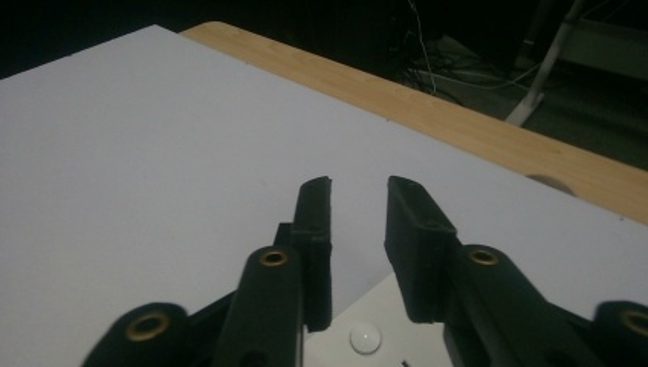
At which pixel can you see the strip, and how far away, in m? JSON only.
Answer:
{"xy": [367, 337], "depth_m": 0.151}

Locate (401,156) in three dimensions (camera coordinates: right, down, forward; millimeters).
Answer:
(67, -24, 284)

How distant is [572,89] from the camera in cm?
151.3

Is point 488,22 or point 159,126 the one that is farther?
point 488,22

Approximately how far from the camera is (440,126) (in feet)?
1.135

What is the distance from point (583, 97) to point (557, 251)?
1658 millimetres

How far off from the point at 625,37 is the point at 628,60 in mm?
59

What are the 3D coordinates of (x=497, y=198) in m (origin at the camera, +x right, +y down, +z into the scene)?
(0.134, 0.010, 0.253)

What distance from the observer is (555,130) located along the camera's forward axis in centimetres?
130.0

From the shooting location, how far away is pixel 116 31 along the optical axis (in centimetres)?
52.6

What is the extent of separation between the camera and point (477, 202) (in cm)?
25.0

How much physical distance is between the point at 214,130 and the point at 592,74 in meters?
1.885

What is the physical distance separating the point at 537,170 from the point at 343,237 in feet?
0.663

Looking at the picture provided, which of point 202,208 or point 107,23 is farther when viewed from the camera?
point 107,23

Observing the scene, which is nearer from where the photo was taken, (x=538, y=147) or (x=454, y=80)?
(x=538, y=147)

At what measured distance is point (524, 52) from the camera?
59.13 inches

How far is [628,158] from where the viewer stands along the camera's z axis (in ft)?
3.908

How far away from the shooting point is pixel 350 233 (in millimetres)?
231
